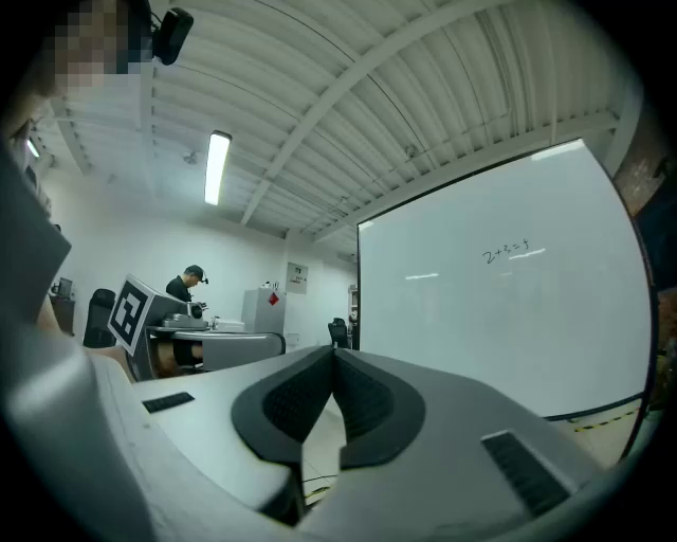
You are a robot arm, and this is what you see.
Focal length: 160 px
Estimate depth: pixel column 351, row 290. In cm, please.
Roughly 390.8 centimeters.
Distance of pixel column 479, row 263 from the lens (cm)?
Its depth is about 42.5 centimeters.
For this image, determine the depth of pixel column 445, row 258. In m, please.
That's 0.517 meters.
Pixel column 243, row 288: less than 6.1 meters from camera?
yes
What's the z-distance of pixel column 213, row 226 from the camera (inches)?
Its depth is about 91.6 inches.
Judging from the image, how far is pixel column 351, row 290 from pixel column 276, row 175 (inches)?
Roughly 116.2 inches in a straight line.
